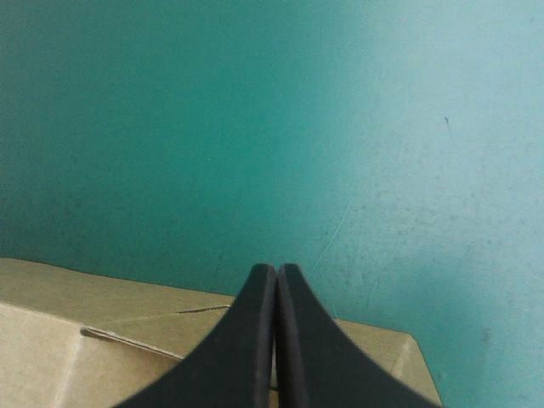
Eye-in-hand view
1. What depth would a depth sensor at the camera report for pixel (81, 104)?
I'd say 16.9 inches.
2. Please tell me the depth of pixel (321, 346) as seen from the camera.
Pixel (321, 346) sits about 3.1 inches away.
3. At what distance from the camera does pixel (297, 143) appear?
It's about 13.3 inches away.
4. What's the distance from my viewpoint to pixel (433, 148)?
Pixel (433, 148) sits about 11.8 inches away.
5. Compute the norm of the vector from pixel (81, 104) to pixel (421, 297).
Best guess: 14.3 inches.
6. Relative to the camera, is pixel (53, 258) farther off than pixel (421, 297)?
yes
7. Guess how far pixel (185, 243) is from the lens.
Somewhere near 14.1 inches.
